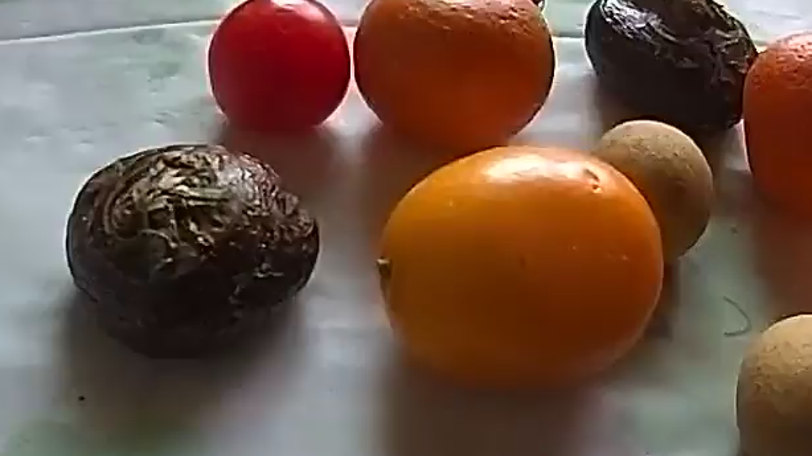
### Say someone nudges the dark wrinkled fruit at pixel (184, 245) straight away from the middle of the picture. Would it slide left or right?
left

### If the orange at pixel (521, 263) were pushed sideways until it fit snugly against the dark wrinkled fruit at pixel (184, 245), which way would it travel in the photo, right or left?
left

